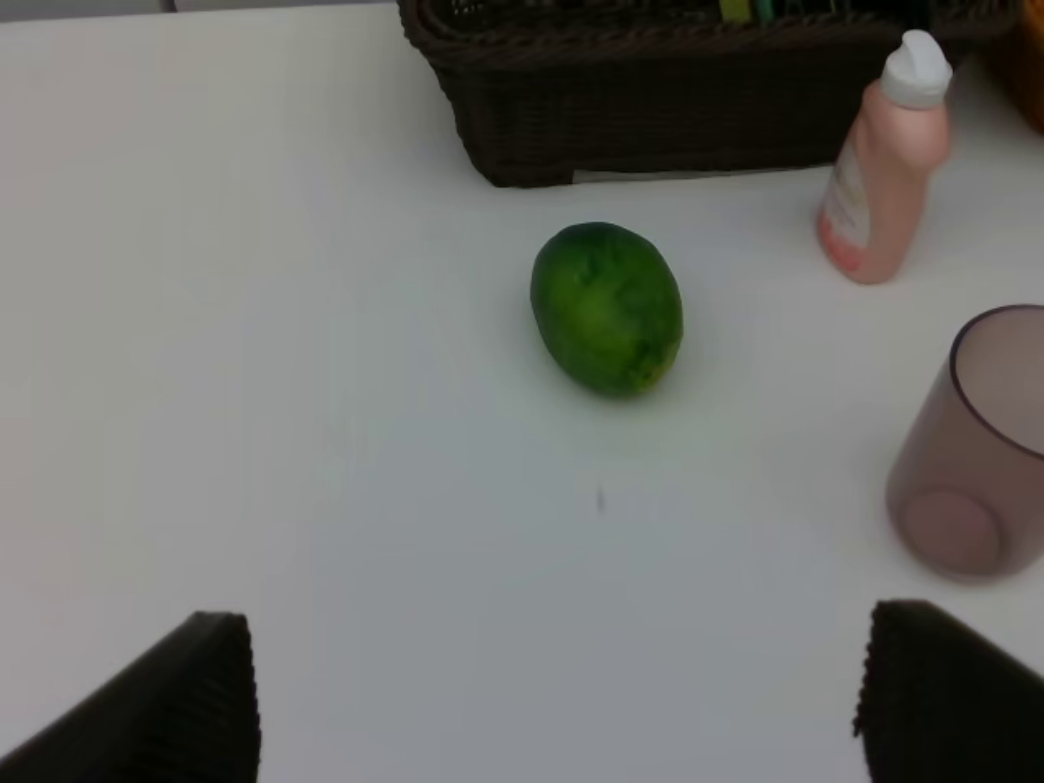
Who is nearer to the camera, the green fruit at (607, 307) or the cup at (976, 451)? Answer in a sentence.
The green fruit at (607, 307) and the cup at (976, 451) differ in depth, and the closer of them is the cup.
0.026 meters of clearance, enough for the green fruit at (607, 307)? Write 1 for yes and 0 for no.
0
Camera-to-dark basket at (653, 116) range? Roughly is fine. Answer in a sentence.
The dark basket at (653, 116) is at a depth of 0.50 meters.
